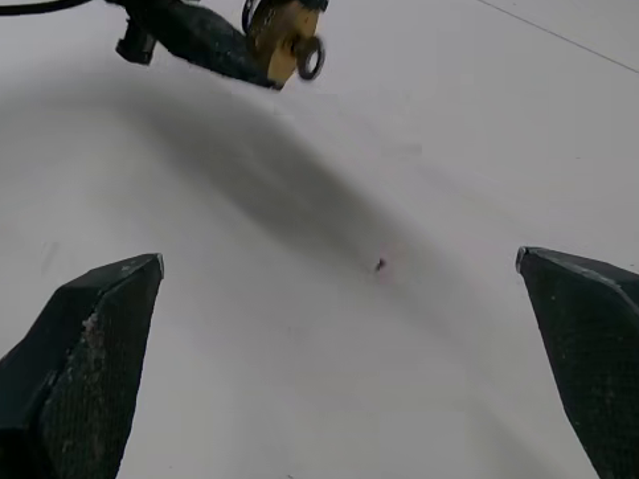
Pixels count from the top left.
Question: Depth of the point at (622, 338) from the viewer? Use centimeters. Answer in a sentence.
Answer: The estimated depth of the point at (622, 338) from the camera is 7 centimeters.

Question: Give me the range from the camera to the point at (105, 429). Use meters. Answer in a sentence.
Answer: From where the picture was taken, the point at (105, 429) is about 0.07 meters away.

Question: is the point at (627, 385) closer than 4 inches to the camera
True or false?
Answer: True.

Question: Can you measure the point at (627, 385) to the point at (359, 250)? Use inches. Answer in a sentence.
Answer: A straight line from the point at (627, 385) to the point at (359, 250) would be 6 inches long.

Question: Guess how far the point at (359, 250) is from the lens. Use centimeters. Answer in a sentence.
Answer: Seen from the camera, the point at (359, 250) lies at a depth of 22 centimeters.

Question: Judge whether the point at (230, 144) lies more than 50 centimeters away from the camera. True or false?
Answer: False.

